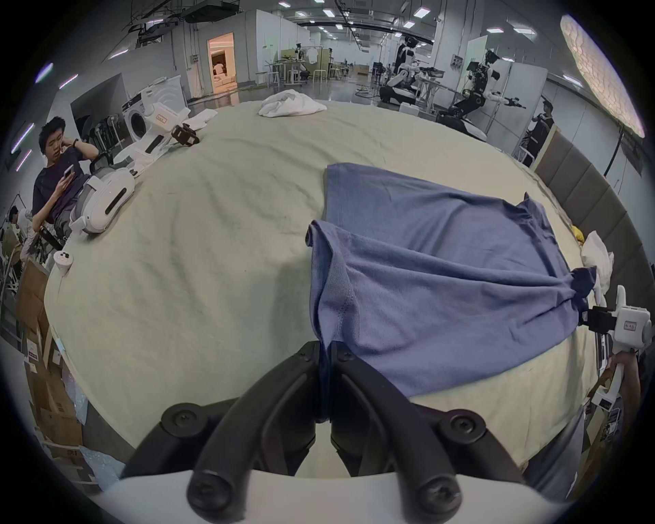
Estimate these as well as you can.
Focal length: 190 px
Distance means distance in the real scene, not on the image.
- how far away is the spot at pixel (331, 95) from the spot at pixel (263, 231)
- 4359 millimetres
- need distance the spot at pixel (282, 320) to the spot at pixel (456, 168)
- 512 millimetres
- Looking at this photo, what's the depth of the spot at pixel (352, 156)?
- 342 millimetres
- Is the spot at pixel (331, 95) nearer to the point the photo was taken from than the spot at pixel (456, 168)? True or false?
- False
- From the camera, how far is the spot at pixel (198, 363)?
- 139 millimetres
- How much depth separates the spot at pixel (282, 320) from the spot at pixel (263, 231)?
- 55 millimetres
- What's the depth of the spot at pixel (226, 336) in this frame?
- 157 millimetres
